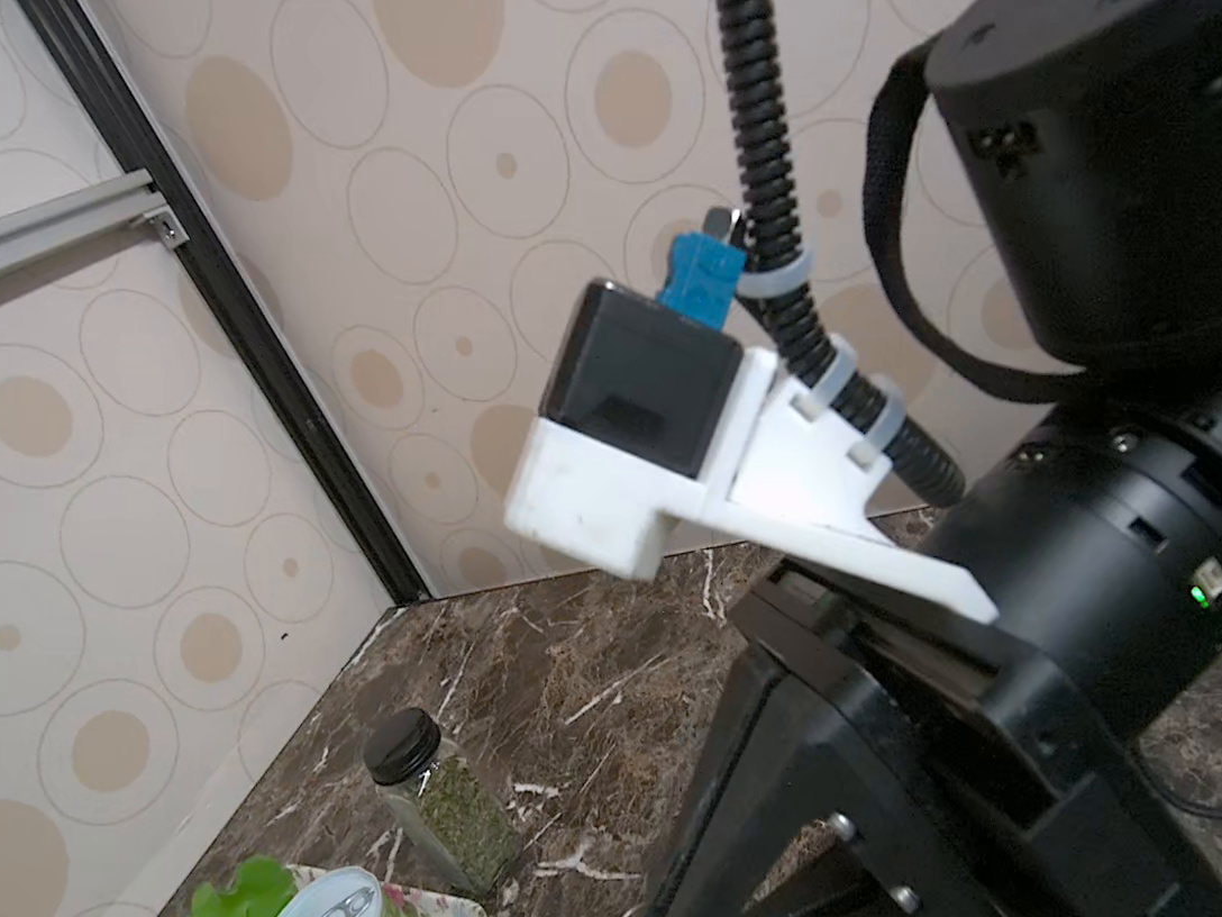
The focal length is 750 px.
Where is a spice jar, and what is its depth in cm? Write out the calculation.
Position in the image: (443, 804)
Edge pixels: (381, 723), (499, 877)
Span in pixels = sqrt((499 - 381)^2 + (877 - 723)^2) = 194 px
Real span: about 11.2 cm
Depth = focal length * real span / span in pixels = 750 * 11.2 / 194 = 43.3 cm
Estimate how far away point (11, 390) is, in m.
0.569
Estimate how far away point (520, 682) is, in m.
0.602
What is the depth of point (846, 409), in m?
0.153
